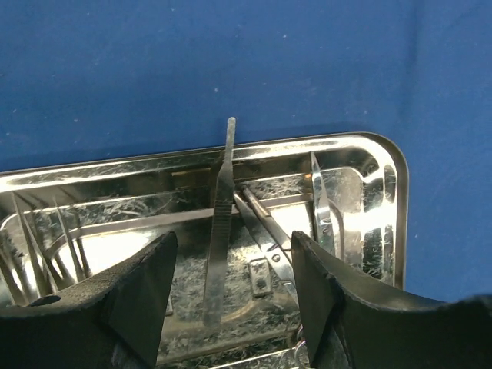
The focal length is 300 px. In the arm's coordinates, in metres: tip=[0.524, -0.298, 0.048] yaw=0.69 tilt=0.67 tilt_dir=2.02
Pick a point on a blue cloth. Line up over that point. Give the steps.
Blue cloth: at (104, 80)
Spot straight below the gripper: (228, 223)
Gap right in the image ≈ -0.058 m
Gap up in the image ≈ 0.075 m
Image right, in the arm's axes = (cos(yaw), sin(yaw)) = (cos(0.69), sin(0.69)) = (0.771, 0.637)
Image up, in the arm's axes = (-sin(yaw), cos(yaw)) = (-0.637, 0.771)
Move = gap right × image right + gap up × image up = -0.058 × (0.771, 0.637) + 0.075 × (-0.637, 0.771) = (-0.092, 0.021) m
Target = tip + move = (0.524, -0.298) + (-0.092, 0.021) = (0.432, -0.277) m
Length of the move = √((-0.092)² + 0.021²) = 0.094 m
Lined up to begin with (within 0.02 m)? 0.094 ≥ 0.02, so no
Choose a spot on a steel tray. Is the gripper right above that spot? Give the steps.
Steel tray: at (113, 205)
Spot straight below the gripper: (228, 223)
Gap right in the image ≈ -0.060 m
Gap up in the image ≈ 0.013 m
Image right, in the arm's axes = (cos(yaw), sin(yaw)) = (cos(0.69), sin(0.69)) = (0.771, 0.637)
Image up, in the arm's axes = (-sin(yaw), cos(yaw)) = (-0.637, 0.771)
Move = gap right × image right + gap up × image up = -0.060 × (0.771, 0.637) + 0.013 × (-0.637, 0.771) = (-0.055, -0.028) m
Target = tip + move = (0.524, -0.298) + (-0.055, -0.028) = (0.469, -0.326) m
Length of the move = √((-0.055)² + (-0.028)²) = 0.062 m
Lined up (within 0.02 m)? 0.062 ≥ 0.02, so no
